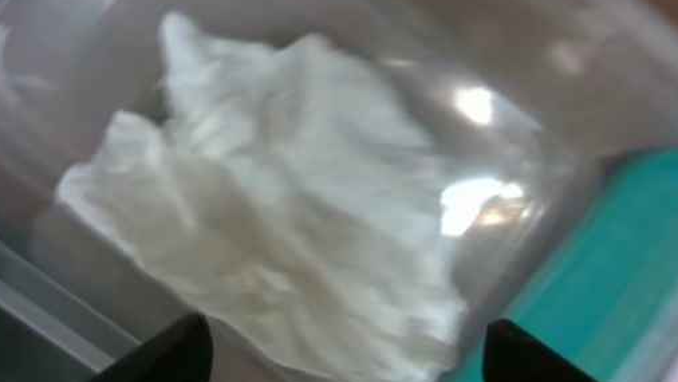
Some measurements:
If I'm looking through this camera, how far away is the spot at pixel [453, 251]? ~23.3 cm
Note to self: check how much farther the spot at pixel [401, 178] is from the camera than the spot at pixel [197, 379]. ~9.6 cm
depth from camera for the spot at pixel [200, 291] ~18.6 cm
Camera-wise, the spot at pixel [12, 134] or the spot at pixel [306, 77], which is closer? the spot at pixel [306, 77]
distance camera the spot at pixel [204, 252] ~19.0 cm
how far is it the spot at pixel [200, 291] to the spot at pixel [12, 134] ~13.6 cm
